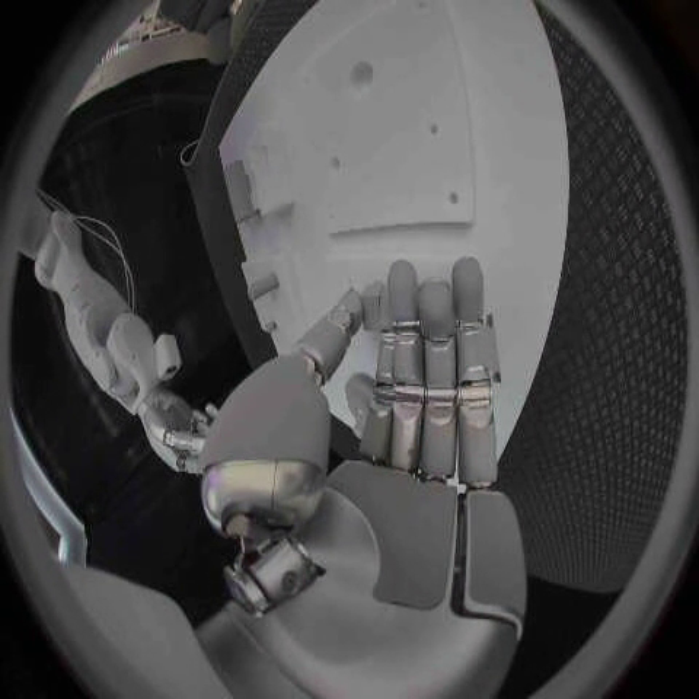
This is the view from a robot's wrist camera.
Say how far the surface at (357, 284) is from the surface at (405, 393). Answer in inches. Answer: Estimated: 3.3 inches.
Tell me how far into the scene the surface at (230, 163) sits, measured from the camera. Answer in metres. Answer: I'd say 0.168 metres.
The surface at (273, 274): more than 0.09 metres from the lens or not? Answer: Yep.
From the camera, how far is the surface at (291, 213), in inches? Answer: Approximately 6.9 inches.
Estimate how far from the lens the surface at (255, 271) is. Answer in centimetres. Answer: Roughly 25.9 centimetres.
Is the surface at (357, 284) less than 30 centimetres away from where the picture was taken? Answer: Yep.
